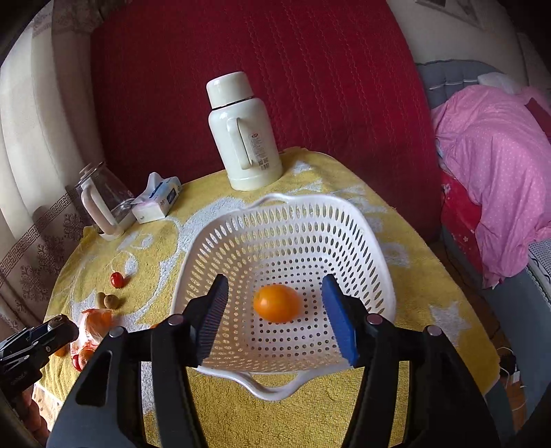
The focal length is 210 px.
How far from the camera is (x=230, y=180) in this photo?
0.463 m

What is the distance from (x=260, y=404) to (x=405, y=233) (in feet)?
0.855

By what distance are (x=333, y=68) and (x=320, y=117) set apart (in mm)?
261

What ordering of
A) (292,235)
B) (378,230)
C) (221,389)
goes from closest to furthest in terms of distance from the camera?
(221,389)
(292,235)
(378,230)

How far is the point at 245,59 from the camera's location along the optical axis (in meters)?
0.728

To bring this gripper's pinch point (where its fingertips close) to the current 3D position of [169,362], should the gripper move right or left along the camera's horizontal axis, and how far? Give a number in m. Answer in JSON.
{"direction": "left", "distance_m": 0.035}

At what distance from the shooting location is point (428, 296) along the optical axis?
167mm

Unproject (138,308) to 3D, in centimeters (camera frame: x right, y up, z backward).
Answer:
(-20.0, -12.2, -25.2)

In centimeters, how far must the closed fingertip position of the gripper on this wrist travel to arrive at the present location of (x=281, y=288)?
5.8

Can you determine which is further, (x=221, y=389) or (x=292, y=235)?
(x=292, y=235)

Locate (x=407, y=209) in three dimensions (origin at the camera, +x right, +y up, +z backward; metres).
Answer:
(0.701, 0.087, -0.946)

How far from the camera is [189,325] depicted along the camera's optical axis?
0.074 meters

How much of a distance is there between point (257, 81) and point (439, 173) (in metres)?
1.050

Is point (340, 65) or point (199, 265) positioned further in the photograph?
point (340, 65)

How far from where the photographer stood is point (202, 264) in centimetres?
20.5

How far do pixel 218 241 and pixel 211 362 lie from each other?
5.27 inches

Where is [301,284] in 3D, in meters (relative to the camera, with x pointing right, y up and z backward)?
(0.031, -0.064, -0.223)

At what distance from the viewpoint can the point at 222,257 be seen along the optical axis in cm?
23.2

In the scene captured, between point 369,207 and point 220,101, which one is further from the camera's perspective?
point 220,101

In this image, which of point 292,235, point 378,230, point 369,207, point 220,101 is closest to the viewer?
point 292,235

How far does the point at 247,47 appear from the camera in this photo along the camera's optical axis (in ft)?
2.297

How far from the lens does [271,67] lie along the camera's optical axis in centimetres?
74.5

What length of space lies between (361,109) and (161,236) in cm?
92.3

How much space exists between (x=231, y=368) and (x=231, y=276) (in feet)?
0.419

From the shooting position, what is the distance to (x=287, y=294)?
18.1cm

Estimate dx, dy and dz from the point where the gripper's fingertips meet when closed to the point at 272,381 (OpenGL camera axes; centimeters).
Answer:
(-0.2, -10.0, -2.0)

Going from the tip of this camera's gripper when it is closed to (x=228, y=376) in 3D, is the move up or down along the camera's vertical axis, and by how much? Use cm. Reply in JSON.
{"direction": "down", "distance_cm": 5.1}
